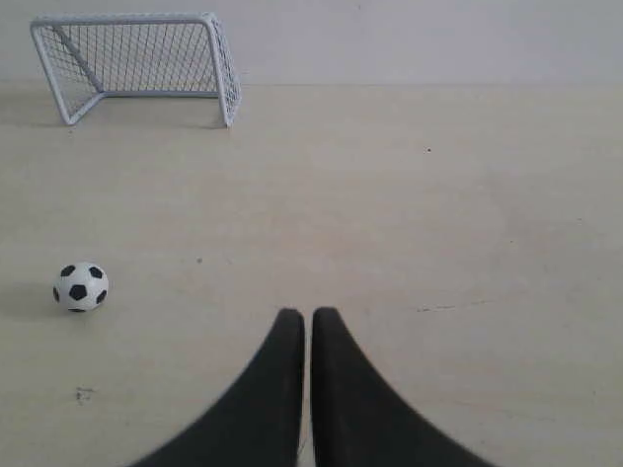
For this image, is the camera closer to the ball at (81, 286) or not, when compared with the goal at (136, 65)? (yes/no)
yes

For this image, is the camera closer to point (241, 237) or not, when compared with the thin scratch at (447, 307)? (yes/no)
no

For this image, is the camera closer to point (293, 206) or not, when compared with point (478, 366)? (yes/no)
no

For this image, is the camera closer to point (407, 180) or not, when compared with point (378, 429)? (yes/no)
no

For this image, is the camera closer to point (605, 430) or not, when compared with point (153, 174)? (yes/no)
yes

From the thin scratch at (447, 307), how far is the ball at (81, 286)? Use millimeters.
252 mm

